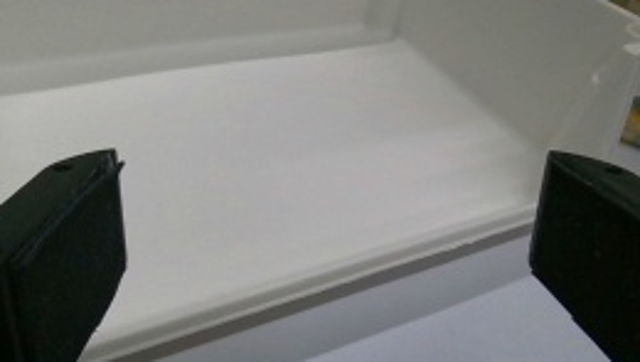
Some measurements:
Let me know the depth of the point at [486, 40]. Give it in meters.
0.30m
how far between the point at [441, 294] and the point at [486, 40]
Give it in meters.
0.16m
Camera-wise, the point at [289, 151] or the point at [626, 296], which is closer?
the point at [626, 296]
